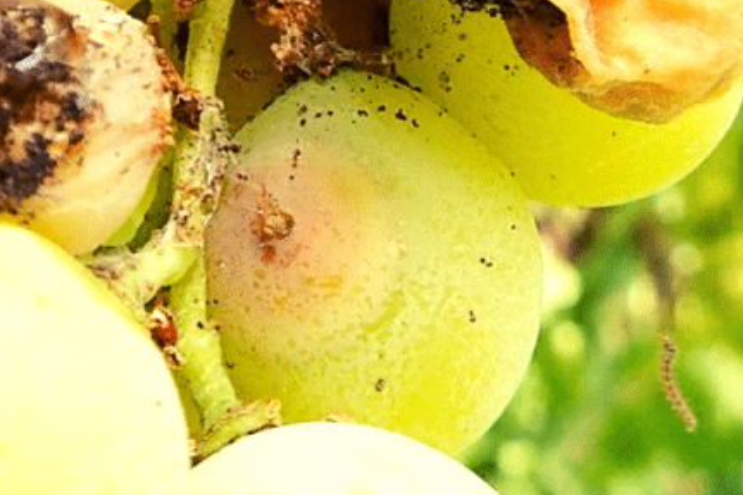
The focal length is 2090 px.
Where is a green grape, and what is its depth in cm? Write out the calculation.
Position in the image: (374, 263)
Edge pixels: (281, 97), (471, 442)
Size in pixels = sqrt((471 - 281)^2 + (442 - 97)^2) = 394 px
Physical size ≈ 1.8 cm
Depth = focal length * physical size / size in pixels = 2090 * 1.8 / 394 = 9.5 cm
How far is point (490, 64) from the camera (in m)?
0.101
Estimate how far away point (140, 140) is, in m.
0.082
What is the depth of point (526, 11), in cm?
9.0
